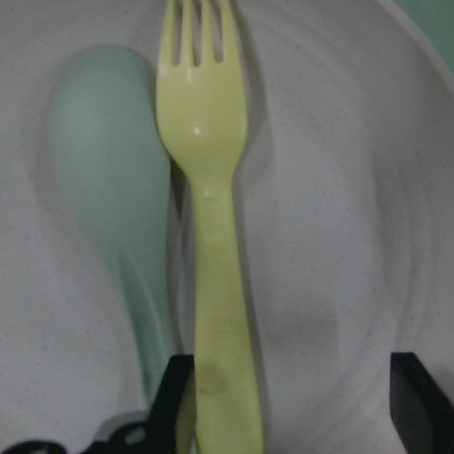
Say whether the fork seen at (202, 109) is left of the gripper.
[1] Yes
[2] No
1
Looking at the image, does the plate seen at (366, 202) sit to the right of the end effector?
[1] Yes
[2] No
1
